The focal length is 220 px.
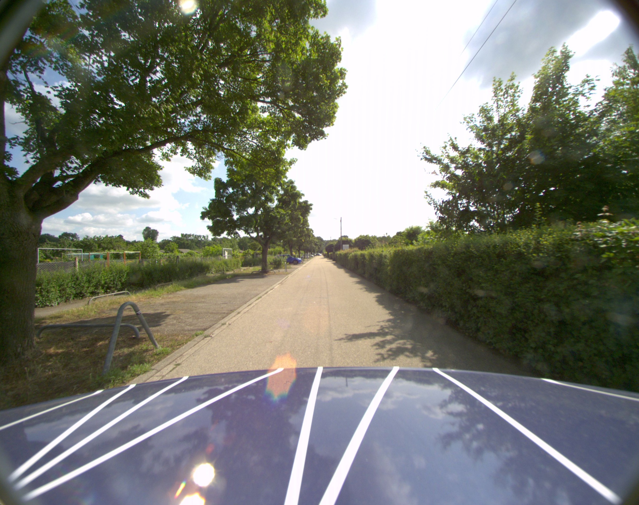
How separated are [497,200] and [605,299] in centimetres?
356

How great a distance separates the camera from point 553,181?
514cm

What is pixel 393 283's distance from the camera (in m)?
8.41

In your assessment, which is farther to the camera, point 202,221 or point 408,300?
point 202,221

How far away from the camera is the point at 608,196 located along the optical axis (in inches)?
204

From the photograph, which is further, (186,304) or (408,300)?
(186,304)

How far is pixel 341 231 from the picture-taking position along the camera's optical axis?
3758 centimetres

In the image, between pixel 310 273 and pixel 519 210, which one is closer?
pixel 519 210

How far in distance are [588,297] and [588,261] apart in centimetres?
37

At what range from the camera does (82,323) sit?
19.2 ft

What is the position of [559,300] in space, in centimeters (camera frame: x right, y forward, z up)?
(268, 253, -51)

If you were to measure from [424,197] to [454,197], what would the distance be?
4.25 feet

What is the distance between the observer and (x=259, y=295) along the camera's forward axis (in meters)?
9.30

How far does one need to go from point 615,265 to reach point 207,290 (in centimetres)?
1221

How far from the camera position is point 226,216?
1491 cm

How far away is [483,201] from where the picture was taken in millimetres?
5208

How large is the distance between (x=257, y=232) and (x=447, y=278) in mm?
14535

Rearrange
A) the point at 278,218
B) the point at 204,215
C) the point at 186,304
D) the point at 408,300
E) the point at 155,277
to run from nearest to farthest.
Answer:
the point at 408,300
the point at 186,304
the point at 155,277
the point at 278,218
the point at 204,215

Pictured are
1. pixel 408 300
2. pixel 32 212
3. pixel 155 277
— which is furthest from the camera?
pixel 155 277

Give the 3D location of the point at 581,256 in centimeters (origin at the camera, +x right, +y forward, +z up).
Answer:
(283, 243, -1)

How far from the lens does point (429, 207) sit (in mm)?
6442

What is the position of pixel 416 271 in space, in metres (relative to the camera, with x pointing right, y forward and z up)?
(2.55, 6.00, -0.43)

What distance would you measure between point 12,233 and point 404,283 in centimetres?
814
